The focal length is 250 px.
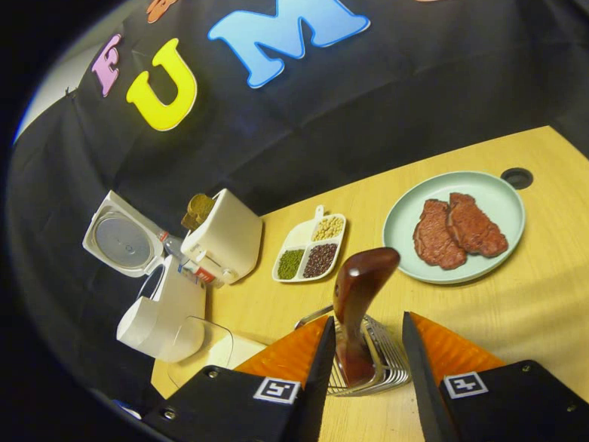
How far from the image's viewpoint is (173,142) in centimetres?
72.8

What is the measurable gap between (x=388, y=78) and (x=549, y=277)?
1.652ft

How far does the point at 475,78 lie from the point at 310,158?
469 mm

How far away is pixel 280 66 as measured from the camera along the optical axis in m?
0.470

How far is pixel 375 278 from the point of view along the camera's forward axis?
103 mm

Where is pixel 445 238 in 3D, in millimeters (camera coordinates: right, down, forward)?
(182, 26, 255)

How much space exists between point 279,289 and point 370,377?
0.315m

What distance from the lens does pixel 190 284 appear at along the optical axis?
22.49 inches

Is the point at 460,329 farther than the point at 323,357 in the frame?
Yes

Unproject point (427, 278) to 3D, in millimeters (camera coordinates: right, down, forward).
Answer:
(145, 76, 235)

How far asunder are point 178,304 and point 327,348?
49.1cm

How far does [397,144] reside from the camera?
0.508 meters

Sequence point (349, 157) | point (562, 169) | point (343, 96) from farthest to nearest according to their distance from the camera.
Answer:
point (349, 157) → point (343, 96) → point (562, 169)

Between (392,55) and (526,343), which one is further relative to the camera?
(392,55)

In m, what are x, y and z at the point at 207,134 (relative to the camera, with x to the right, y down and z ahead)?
(-0.287, -0.289, 0.674)

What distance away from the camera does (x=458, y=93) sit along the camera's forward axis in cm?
35.6

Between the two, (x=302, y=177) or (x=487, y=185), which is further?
(x=302, y=177)

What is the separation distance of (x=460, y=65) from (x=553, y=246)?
17.14 inches

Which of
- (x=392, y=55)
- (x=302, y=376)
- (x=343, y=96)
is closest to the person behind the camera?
(x=302, y=376)

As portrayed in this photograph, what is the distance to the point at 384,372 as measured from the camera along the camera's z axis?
0.483ft

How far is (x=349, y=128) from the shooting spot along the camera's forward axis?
528mm

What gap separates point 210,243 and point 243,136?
0.347 meters

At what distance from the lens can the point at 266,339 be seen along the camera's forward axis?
375 millimetres
